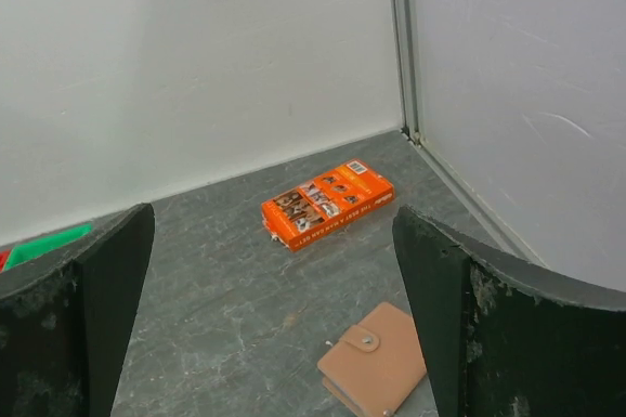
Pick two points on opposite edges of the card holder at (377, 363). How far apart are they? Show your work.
True size ≈ 8.1 cm
Opposite edges: (346, 331), (410, 392)
Size in pixels = √((410 − 346)² + (392 − 331)²) = 88 px
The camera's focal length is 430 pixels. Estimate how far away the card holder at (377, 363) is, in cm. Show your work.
Depth = focal length × true size / size in pixels = 430 × 8.1 / 88 = 39.6 cm
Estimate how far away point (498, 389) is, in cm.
8.1
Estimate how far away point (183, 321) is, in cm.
53.1
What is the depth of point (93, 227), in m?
0.77
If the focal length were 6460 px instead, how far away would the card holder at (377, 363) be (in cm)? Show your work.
Depth = focal length × true size / size in pixels = 6460 × 8.1 / 88 = 594.6 cm
